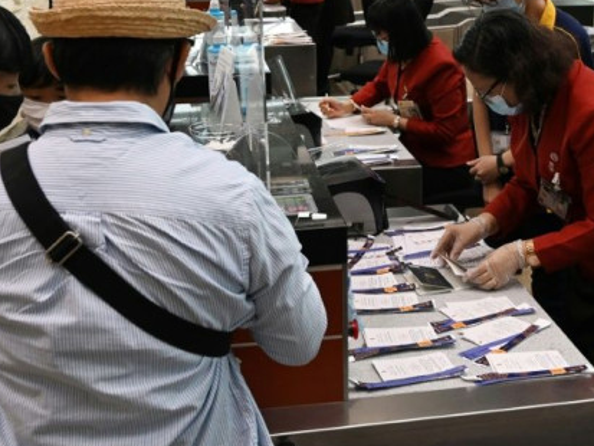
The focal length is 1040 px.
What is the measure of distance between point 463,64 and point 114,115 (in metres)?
1.56

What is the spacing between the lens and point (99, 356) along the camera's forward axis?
121 centimetres

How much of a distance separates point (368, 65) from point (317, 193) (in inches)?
215

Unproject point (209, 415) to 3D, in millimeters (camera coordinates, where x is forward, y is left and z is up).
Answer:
(1332, 113, -246)

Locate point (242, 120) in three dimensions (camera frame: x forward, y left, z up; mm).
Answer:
(2651, 140, 263)

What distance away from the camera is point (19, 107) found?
1.74 metres

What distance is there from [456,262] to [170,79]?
1.58 m

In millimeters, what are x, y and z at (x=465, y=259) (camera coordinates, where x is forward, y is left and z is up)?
(2822, -451, -98)

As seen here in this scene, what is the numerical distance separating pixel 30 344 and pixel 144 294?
153mm

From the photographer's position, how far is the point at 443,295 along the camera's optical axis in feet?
8.62

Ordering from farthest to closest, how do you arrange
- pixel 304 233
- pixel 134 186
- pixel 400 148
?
pixel 400 148 > pixel 304 233 > pixel 134 186

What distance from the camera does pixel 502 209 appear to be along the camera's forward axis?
2.83 metres

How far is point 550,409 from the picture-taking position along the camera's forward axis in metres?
2.11

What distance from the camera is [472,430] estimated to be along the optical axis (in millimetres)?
2093

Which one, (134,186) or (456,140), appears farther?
(456,140)

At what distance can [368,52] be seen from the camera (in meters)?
9.05

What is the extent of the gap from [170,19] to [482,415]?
3.77 feet

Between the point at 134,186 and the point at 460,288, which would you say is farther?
the point at 460,288

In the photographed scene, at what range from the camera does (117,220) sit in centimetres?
119

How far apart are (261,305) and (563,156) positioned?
1388 millimetres

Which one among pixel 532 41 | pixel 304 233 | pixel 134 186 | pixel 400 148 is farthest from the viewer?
pixel 400 148

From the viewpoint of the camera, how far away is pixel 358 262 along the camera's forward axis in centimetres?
280

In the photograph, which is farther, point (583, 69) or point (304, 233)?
point (583, 69)
